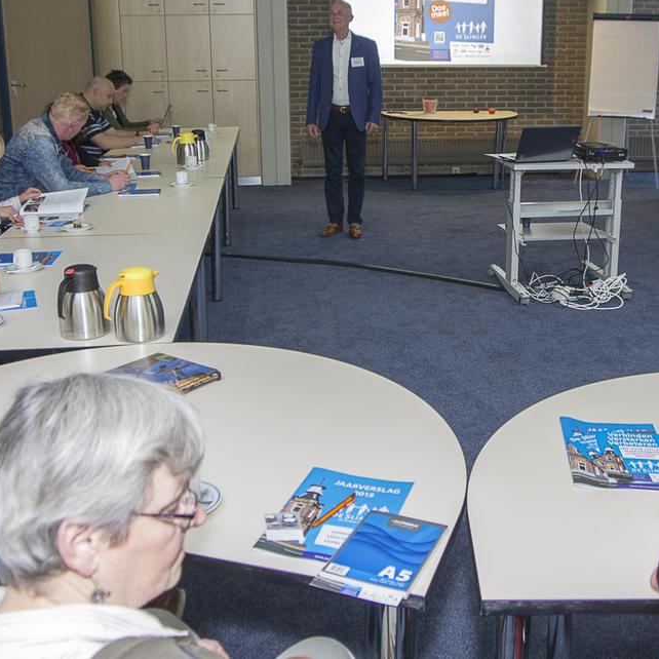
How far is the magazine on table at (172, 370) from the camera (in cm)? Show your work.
Edges: (110, 370), (221, 376)
Physical span ~ 28.2 cm
Span in the image = sqrt((221 - 110)**2 + (376 - 370)**2) = 111 px
Focal length ~ 880 px
Depth = focal length * physical span / span in the image = 880 * 28.2 / 111 = 223.6 cm
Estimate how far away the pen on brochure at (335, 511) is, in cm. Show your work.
Edges: (311, 527), (356, 495)
Physical span ~ 10.3 cm
Span in the image = sqrt((356 - 311)**2 + (527 - 495)**2) = 55 px
Depth = focal length * physical span / span in the image = 880 * 10.3 / 55 = 164.8 cm
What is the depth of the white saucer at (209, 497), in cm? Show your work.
Edges: (209, 483), (209, 514)
Physical span ~ 5.9 cm
Span in the image = 514 - 483 = 31 px
Depth = focal length * physical span / span in the image = 880 * 5.9 / 31 = 167.5 cm
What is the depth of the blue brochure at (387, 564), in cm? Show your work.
Edges: (311, 583), (445, 525)
Physical span ~ 24.6 cm
Span in the image = sqrt((445 - 311)**2 + (583 - 525)**2) = 146 px
Depth = focal length * physical span / span in the image = 880 * 24.6 / 146 = 148.3 cm
